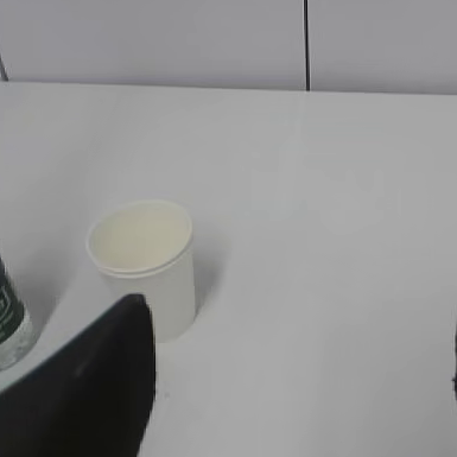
To grasp the paper cup located at (139, 246), the gripper must open about 2.3 inches.
Along its longest axis, the paper cup located at (139, 246) measures 4.0 inches.
